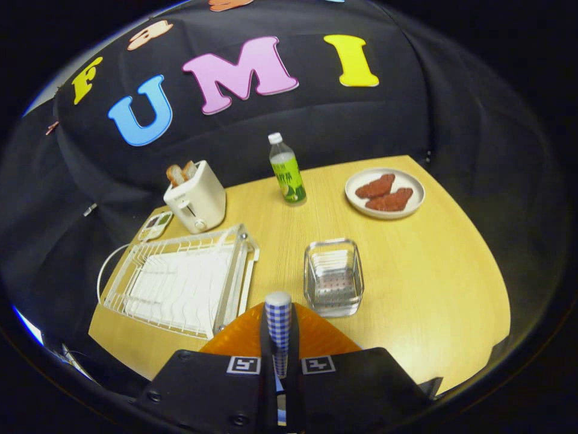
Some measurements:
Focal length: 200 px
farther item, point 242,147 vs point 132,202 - Point 132,202.
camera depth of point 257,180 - 77.9 cm.
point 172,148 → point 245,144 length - 30.6 cm.
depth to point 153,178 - 73.4 cm.
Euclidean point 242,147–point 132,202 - 72.1 cm.
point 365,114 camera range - 60.5 cm.
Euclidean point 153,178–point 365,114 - 94.6 cm.
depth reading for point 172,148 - 65.0 cm.
